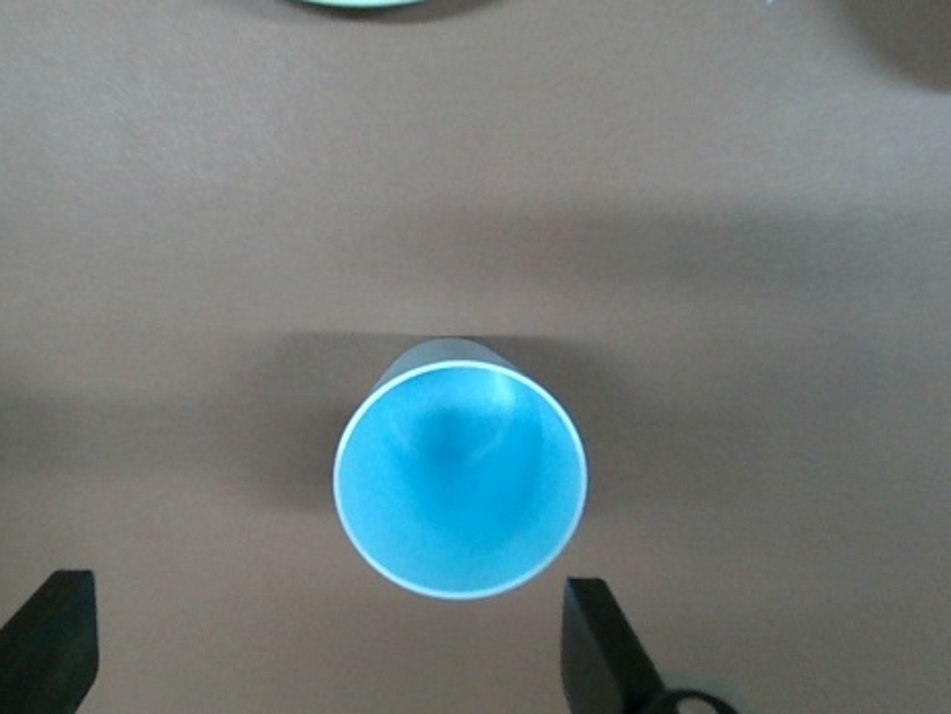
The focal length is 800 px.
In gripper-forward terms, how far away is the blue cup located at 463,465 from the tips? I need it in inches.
6.2
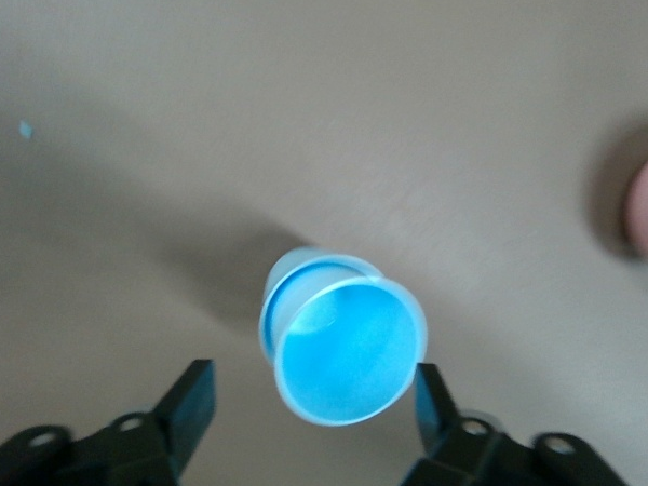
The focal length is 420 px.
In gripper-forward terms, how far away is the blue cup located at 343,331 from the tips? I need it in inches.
4.7
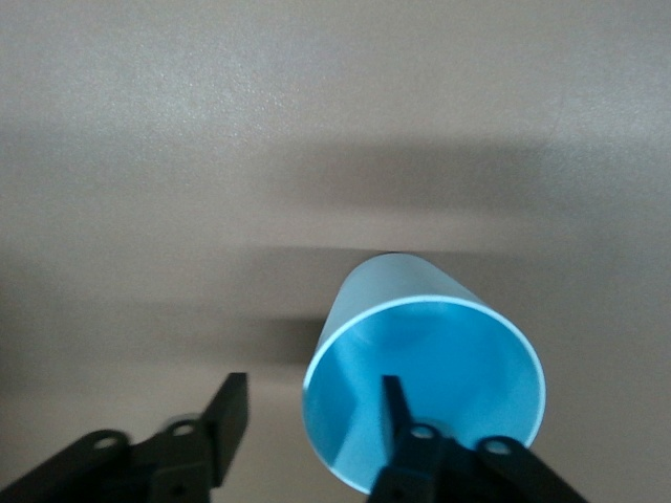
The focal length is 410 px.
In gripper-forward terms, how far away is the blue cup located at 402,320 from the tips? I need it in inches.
1.8
